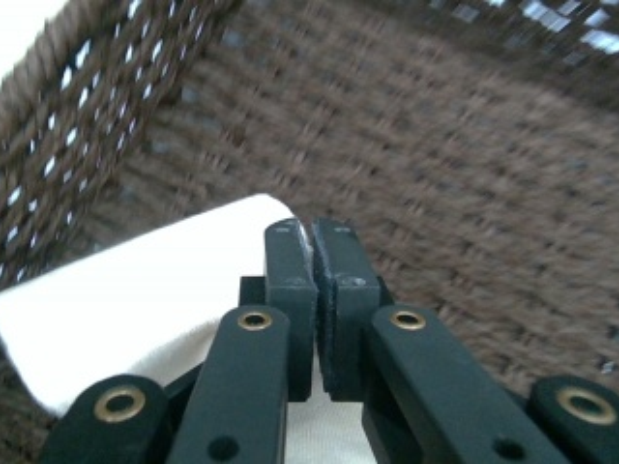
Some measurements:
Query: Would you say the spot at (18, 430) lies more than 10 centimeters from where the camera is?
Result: Yep.
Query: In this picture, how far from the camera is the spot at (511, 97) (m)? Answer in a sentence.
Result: The spot at (511, 97) is at a depth of 0.174 meters.
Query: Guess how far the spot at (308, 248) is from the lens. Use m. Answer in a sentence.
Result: Measured from the camera, the spot at (308, 248) is 0.102 meters away.
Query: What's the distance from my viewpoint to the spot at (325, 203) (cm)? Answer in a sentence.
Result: The estimated depth of the spot at (325, 203) from the camera is 16.0 centimeters.
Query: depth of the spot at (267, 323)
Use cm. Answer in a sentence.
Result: The camera sees the spot at (267, 323) at a depth of 7.2 centimeters.
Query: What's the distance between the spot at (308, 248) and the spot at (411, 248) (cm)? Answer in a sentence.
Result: The actual distance between the spot at (308, 248) and the spot at (411, 248) is close to 6.7 centimeters.
